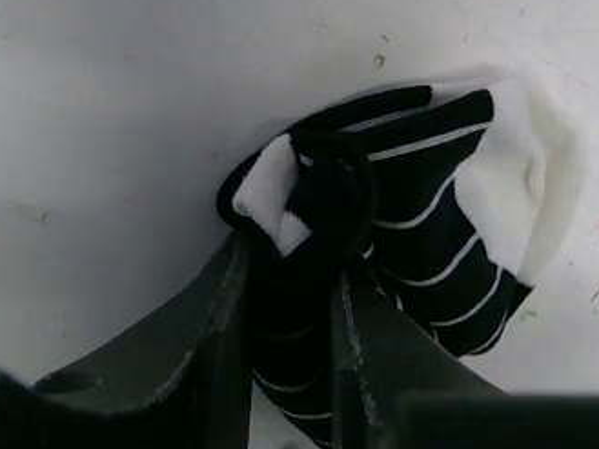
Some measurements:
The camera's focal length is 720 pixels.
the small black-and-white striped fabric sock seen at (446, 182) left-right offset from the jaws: Right: 3 cm
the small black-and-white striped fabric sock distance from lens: 16 cm
